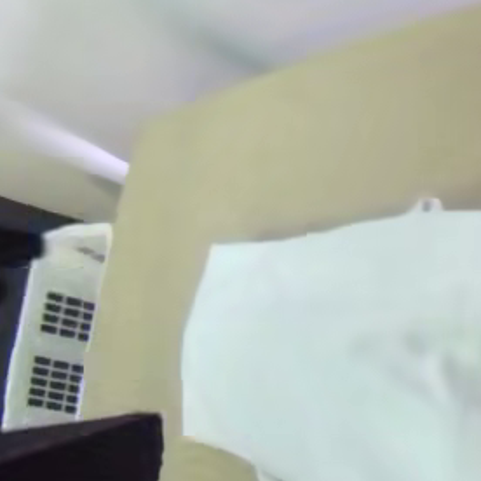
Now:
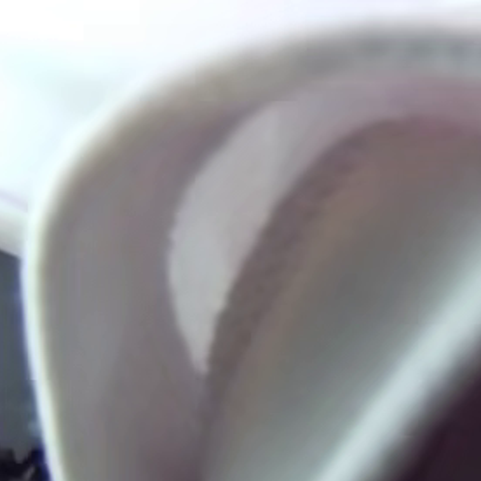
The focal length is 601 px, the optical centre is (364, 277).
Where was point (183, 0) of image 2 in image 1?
out of view
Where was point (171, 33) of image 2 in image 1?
out of view
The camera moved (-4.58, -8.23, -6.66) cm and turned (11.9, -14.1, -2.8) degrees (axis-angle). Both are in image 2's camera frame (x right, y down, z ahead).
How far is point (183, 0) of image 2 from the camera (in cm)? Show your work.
In image 1: out of view, so can't triangulate
Estimated depth: about 44.9 cm
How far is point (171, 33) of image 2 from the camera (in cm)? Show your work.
In image 1: out of view, so can't triangulate
Estimated depth: about 49.5 cm
